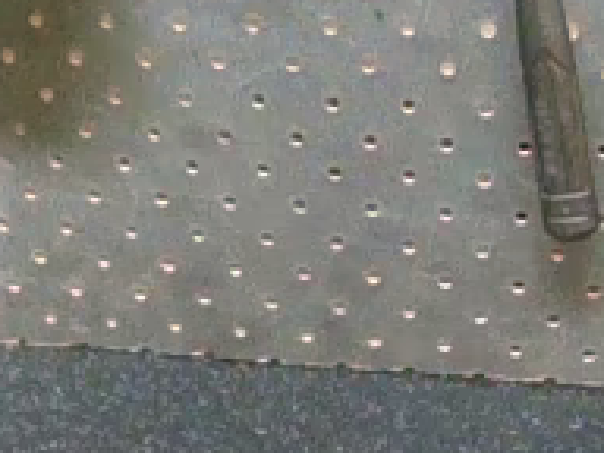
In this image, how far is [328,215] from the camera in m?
0.364

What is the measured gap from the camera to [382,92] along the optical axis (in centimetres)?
33.9

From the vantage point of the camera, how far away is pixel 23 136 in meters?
0.383

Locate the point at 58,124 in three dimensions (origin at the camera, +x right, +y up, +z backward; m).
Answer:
(-0.086, 0.036, -0.376)

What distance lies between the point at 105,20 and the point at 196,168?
0.192 feet

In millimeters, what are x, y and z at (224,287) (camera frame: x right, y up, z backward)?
(-28, -23, -387)

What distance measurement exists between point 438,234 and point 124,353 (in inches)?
5.42

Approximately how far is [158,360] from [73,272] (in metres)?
0.047

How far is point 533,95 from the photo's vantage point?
0.318m

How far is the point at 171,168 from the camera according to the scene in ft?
1.222

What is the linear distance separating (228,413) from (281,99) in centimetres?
11.4

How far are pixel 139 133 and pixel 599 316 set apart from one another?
0.569 ft

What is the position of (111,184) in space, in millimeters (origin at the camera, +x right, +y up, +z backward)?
(-68, 15, -382)

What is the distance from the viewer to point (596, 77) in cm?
31.9

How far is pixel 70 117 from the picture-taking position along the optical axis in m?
0.374

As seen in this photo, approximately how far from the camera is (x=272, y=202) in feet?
1.205

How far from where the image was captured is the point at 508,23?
1.052 feet
